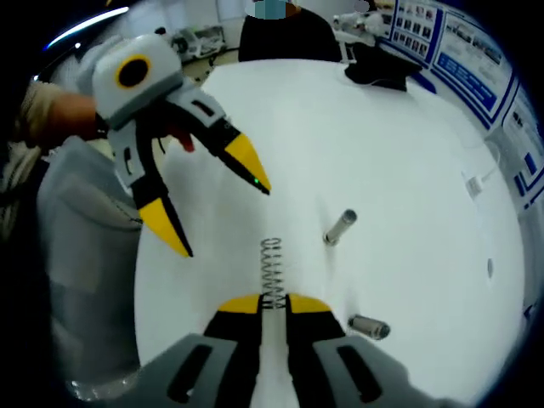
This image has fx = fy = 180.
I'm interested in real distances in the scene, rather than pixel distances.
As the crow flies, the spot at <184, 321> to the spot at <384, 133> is 39.9 centimeters.
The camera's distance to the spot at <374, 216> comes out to 18.7 centimeters.
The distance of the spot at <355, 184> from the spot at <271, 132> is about 14.2 centimeters.
